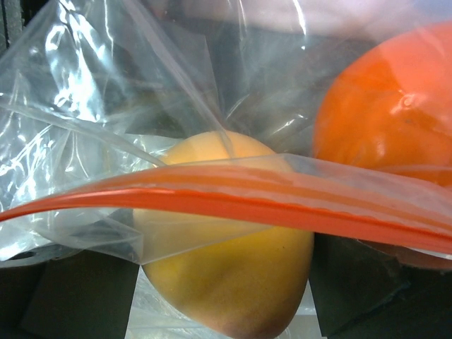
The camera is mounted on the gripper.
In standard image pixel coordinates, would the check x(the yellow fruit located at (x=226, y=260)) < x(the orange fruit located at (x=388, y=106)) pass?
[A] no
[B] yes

[B] yes

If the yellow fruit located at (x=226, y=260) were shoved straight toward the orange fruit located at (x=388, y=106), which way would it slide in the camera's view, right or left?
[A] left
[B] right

[B] right

